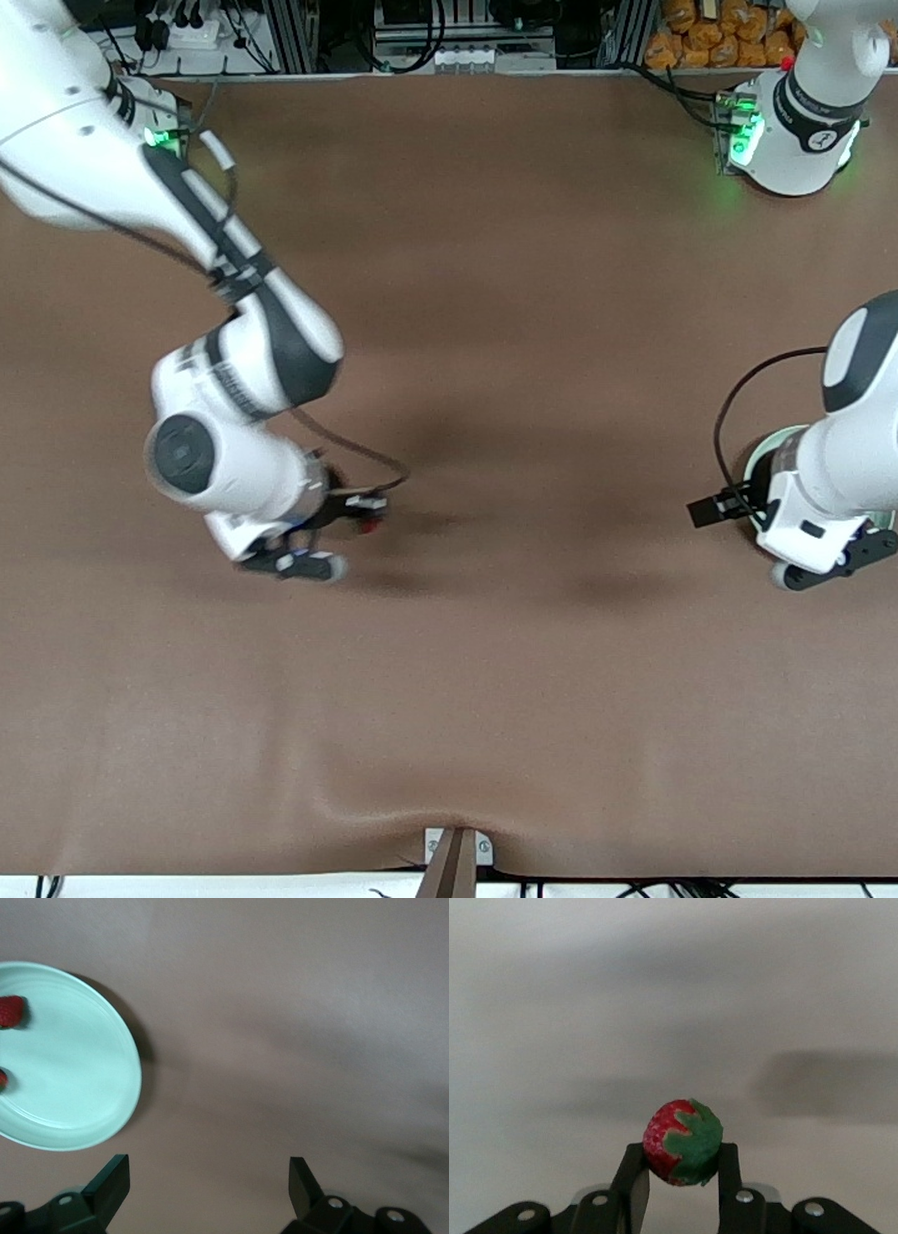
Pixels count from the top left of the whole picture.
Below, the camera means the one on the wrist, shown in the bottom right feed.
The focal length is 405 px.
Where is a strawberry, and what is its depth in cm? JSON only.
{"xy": [683, 1143], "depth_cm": 13.8}
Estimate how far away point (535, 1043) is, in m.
0.250
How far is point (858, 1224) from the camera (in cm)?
10.3
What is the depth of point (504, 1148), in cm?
28.9
